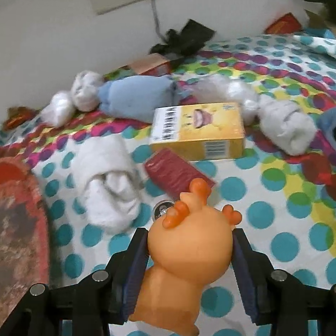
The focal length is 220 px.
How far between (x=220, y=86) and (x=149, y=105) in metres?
0.078

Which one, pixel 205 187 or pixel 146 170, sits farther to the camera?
pixel 146 170

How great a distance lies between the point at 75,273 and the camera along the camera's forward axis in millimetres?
174

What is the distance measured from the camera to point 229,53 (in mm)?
322

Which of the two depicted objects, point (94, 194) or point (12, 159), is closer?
point (94, 194)

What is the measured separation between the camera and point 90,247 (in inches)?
7.28

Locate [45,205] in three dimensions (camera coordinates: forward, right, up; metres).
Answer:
(0.228, -0.145, -0.041)

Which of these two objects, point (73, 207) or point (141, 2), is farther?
point (141, 2)

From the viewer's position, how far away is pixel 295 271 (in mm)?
131

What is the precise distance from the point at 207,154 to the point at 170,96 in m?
0.082

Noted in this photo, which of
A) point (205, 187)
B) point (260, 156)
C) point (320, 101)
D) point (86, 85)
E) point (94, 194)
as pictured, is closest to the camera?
point (205, 187)

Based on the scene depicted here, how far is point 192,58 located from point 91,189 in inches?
10.95

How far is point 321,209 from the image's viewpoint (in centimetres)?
15.2

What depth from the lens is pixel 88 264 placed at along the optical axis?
176 millimetres

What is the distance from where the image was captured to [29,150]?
0.298 m

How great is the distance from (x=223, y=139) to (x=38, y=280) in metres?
0.229

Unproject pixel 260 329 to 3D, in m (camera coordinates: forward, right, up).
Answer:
(0.115, 0.062, -0.115)

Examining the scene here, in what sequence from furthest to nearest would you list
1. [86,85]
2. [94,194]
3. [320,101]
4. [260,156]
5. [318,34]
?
1. [318,34]
2. [86,85]
3. [320,101]
4. [260,156]
5. [94,194]

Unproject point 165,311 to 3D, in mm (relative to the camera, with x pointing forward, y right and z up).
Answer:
(83, -3, -64)

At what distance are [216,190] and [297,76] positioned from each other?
8.55 inches

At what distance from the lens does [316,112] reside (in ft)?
0.694

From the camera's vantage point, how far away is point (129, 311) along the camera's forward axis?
69 millimetres

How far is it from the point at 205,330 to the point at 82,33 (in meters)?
0.418
